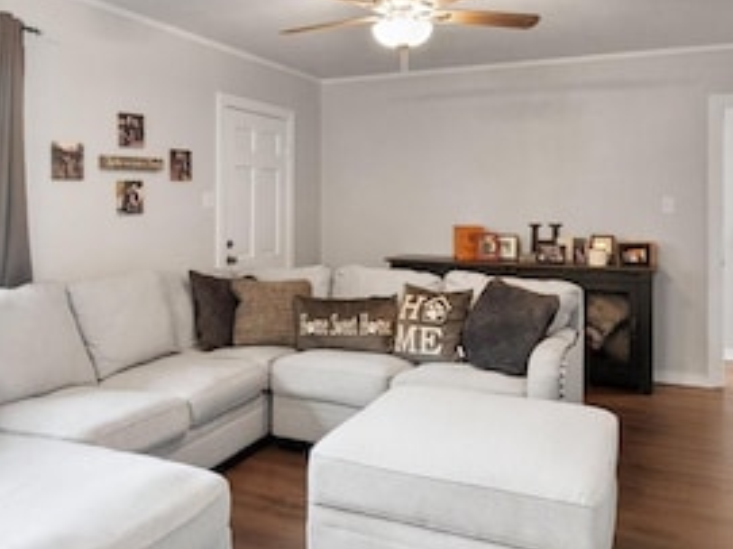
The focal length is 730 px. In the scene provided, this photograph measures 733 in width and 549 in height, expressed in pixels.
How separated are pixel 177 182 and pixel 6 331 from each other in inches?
73.1

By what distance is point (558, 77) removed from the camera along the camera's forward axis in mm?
5483

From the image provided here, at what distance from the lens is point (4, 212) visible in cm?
327

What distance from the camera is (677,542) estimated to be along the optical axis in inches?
116

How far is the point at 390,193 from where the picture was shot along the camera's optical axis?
20.2ft

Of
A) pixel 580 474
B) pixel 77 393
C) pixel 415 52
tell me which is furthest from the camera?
pixel 415 52

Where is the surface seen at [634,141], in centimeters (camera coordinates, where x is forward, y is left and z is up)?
(533, -191, 97)

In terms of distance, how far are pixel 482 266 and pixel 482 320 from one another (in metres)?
1.61

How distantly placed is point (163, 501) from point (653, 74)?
182 inches

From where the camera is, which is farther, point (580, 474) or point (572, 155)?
point (572, 155)

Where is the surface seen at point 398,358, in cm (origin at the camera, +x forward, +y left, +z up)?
(396, -16, -43)

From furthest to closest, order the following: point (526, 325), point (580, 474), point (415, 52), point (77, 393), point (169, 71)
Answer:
point (415, 52) > point (169, 71) > point (526, 325) > point (77, 393) > point (580, 474)

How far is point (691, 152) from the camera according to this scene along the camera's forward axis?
5.18 m

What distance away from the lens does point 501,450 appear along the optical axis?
239 centimetres

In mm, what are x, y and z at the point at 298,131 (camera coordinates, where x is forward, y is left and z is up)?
(5959, 575, 1207)

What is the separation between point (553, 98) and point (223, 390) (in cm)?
349

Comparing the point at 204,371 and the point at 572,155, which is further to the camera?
the point at 572,155

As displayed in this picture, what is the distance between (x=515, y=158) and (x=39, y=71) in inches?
139

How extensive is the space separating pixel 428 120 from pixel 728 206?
2.56 meters

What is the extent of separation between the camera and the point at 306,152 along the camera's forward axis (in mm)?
6116

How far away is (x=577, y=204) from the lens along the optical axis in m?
5.55

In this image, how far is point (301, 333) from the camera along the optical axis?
413cm

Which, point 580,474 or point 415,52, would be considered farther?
point 415,52
